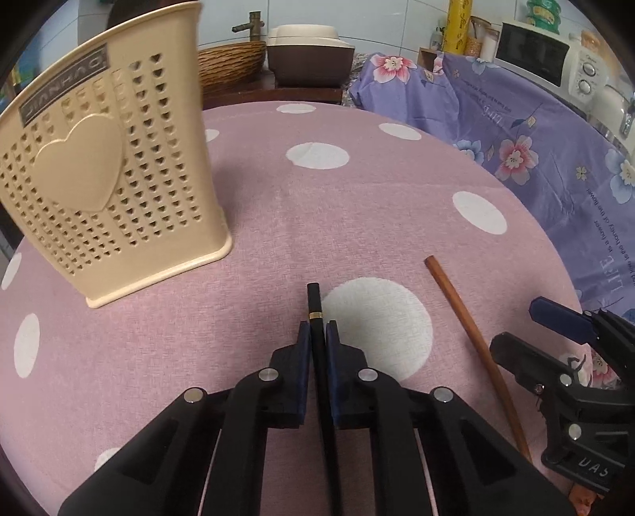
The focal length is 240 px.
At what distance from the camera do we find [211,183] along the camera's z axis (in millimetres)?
122

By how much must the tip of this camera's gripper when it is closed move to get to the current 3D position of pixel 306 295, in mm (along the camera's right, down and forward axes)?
(-6, -18, 14)

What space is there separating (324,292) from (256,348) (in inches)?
2.04

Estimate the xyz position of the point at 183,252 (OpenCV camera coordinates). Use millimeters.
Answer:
(-87, -9, 140)

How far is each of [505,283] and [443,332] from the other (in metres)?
0.085

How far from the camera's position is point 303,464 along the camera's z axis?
8.5cm

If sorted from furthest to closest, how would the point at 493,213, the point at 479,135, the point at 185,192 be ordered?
the point at 479,135, the point at 493,213, the point at 185,192

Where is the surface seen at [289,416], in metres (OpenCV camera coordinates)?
(-0.009, 0.047, 0.066)

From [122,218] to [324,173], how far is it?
18.4 centimetres

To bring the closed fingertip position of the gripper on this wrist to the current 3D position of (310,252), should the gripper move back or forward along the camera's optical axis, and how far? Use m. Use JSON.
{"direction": "forward", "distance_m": 0.035}

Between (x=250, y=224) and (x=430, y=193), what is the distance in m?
0.177

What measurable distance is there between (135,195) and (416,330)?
0.570 feet

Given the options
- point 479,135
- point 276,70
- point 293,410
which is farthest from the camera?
point 479,135

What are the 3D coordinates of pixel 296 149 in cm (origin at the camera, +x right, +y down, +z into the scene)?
(-2.5, -13.6, 25.9)

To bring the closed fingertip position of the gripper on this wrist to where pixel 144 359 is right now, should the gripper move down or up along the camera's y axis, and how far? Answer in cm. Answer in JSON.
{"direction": "down", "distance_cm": 2.0}

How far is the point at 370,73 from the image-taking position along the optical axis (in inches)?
19.95

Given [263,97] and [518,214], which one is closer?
[518,214]

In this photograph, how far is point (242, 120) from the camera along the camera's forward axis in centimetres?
32.6

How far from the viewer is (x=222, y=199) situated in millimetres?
197

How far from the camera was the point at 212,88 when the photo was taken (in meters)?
0.494

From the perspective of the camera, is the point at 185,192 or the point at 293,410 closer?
the point at 293,410

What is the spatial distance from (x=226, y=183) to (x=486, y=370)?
0.261 meters

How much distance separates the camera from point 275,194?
0.665ft

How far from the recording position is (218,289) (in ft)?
0.471

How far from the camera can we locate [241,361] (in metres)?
0.118

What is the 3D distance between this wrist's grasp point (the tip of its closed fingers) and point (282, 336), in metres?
0.019

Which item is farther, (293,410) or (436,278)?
(436,278)
